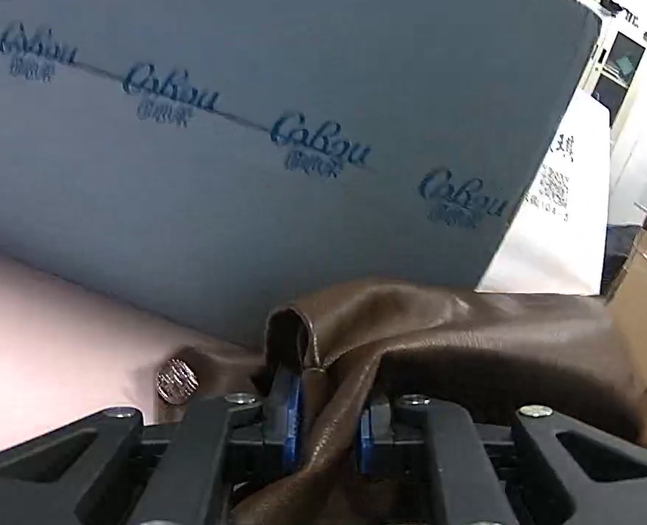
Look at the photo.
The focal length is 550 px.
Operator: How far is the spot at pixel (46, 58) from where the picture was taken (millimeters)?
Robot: 284 mm, roughly.
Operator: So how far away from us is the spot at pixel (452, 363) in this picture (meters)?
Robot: I'd estimate 0.151 m.
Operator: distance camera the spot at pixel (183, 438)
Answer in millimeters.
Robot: About 87 mm from the camera.
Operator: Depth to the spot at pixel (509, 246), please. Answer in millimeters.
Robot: I'd say 573 mm.
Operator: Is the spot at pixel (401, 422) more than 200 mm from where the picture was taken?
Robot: No.
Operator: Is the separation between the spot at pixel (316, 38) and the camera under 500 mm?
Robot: Yes.
